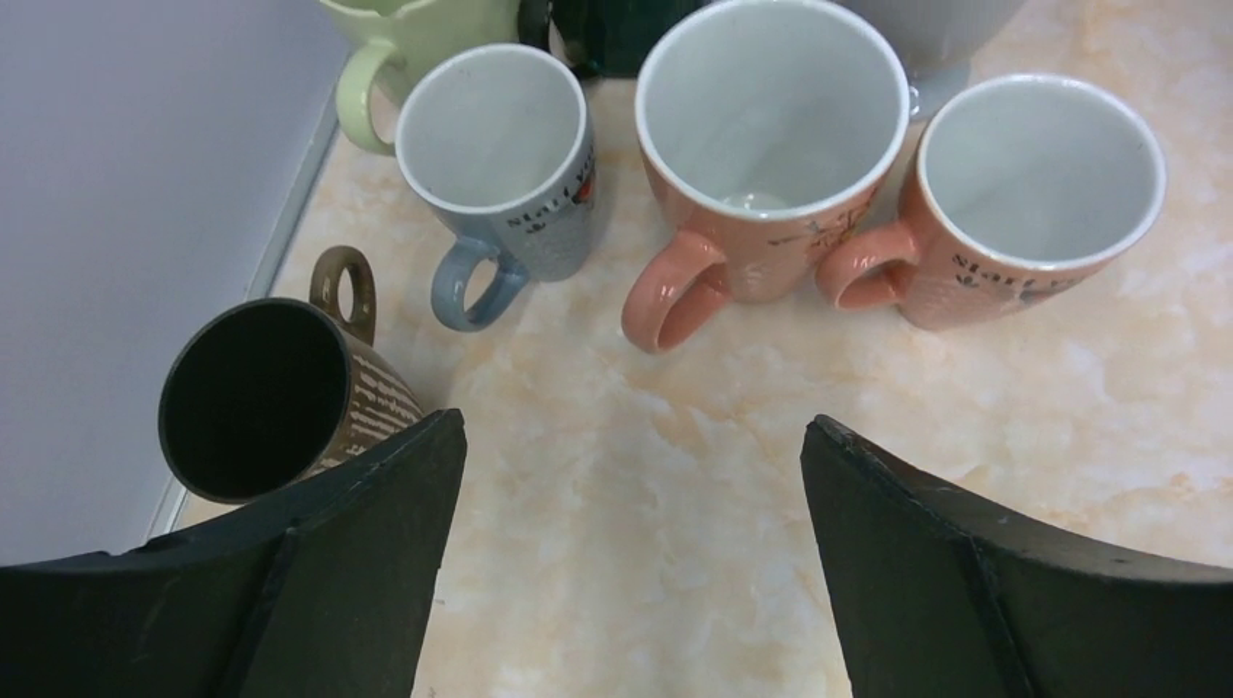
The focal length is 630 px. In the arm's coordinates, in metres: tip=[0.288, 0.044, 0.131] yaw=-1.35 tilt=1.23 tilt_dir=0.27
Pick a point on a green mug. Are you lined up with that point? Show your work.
Green mug: pixel (404, 32)
Spot straight below the gripper: (661, 495)
Gap right in the image ≈ -0.092 m
Gap up in the image ≈ 0.168 m
Image right, in the arm's axes = (cos(yaw), sin(yaw)) = (cos(-1.35), sin(-1.35)) = (0.219, -0.976)
Image up, in the arm's axes = (-sin(yaw), cos(yaw)) = (0.976, 0.219)
Move = gap right × image right + gap up × image up = -0.092 × (0.219, -0.976) + 0.168 × (0.976, 0.219) = (0.144, 0.127) m
Goal = tip + move = (0.288, 0.044) + (0.144, 0.127) = (0.432, 0.171) m
Distance to move = √(0.144² + 0.127²) = 0.192 m
Lined up (within 0.02 m)? 0.192 ≥ 0.02, so no
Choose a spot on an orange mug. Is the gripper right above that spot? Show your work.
Orange mug: pixel (772, 80)
Spot straight below the gripper: (661, 495)
Gap right in the image ≈ 0.047 m
Gap up in the image ≈ 0.133 m
Image right, in the arm's axes = (cos(yaw), sin(yaw)) = (cos(-1.35), sin(-1.35)) = (0.219, -0.976)
Image up, in the arm's axes = (-sin(yaw), cos(yaw)) = (0.976, 0.219)
Move = gap right × image right + gap up × image up = 0.047 × (0.219, -0.976) + 0.133 × (0.976, 0.219) = (0.140, -0.017) m
Goal = tip + move = (0.288, 0.044) + (0.140, -0.017) = (0.428, 0.027) m
Distance to move = √(0.140² + (-0.017)²) = 0.141 m
Lined up (within 0.02 m)? 0.141 ≥ 0.02, so no
